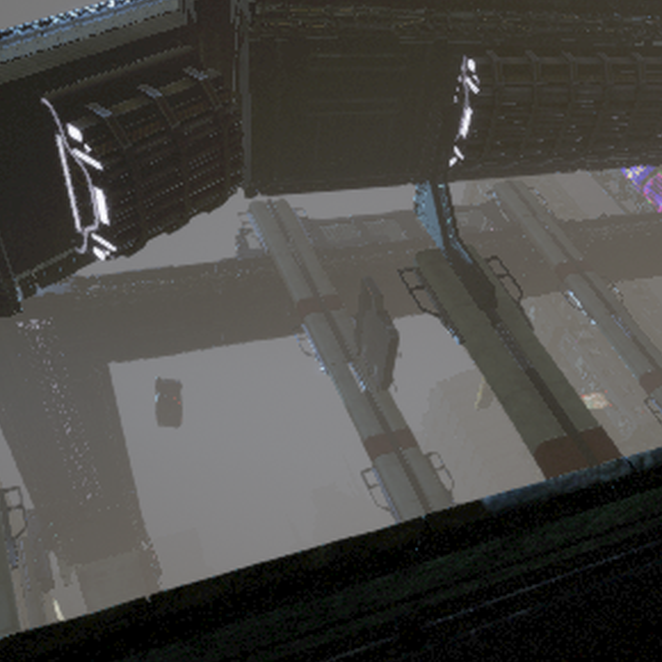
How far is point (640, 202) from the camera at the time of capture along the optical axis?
69300 millimetres

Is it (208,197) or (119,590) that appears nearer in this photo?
(208,197)

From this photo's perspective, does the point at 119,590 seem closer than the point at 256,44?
No

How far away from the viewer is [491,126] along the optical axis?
2226cm

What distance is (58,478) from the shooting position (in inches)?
1829

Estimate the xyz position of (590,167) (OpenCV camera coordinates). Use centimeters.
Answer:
(981, -595, 2760)

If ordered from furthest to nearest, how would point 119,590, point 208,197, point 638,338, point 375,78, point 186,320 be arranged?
point 119,590 → point 186,320 → point 638,338 → point 375,78 → point 208,197

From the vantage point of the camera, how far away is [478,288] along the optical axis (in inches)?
855

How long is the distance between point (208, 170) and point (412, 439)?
16005mm

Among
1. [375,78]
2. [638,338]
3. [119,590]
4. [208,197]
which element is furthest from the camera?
[119,590]

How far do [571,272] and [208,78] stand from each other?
28.1 metres

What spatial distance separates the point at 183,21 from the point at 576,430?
13.7 meters

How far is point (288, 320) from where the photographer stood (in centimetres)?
4396

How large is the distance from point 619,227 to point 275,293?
23721 mm

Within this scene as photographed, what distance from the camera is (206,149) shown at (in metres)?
19.2

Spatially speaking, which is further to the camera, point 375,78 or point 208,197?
point 375,78

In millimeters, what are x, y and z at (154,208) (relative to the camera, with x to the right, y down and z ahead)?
(-3847, -2583, 18633)

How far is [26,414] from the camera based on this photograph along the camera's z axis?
1664 inches

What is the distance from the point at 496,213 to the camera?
157 feet

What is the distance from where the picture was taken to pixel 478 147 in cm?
2287

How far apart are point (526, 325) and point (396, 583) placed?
61.7ft

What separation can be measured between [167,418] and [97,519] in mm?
8465

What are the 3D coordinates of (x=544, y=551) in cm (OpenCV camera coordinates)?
(133, 137, 425)
